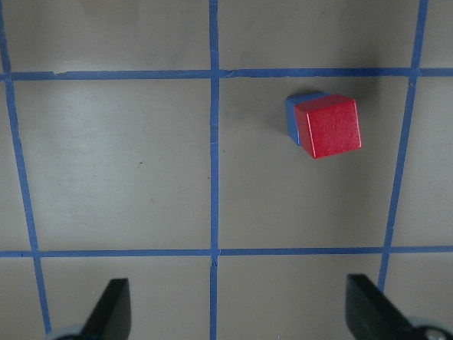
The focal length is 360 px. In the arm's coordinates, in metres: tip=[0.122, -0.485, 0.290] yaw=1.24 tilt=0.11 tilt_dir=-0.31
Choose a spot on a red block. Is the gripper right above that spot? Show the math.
Red block: pixel (327, 123)
Where the gripper would land: (218, 150)
Error right in the image ≈ 0.104 m
Error up in the image ≈ 0.044 m
Image right, in the arm's axes = (cos(yaw), sin(yaw)) = (cos(1.24), sin(1.24)) = (0.325, 0.946)
Image up, in the arm's axes = (-sin(yaw), cos(yaw)) = (-0.946, 0.325)
Move = error right × image right + error up × image up = 0.104 × (0.325, 0.946) + 0.044 × (-0.946, 0.325) = (-0.008, 0.113) m
Target = tip + move = (0.122, -0.485) + (-0.008, 0.113) = (0.114, -0.372) m
Distance to move = √((-0.008)² + 0.113²) = 0.113 m
Lined up (within 0.02 m)? 0.113 ≥ 0.02, so no
